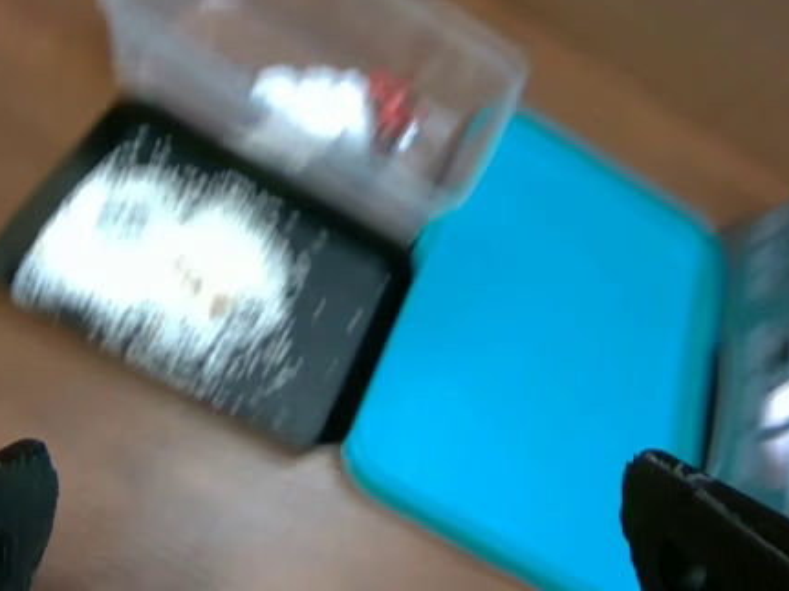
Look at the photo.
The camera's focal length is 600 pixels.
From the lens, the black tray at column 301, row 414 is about 44cm away.
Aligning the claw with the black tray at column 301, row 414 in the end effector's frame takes 3cm to the left and 22cm down.
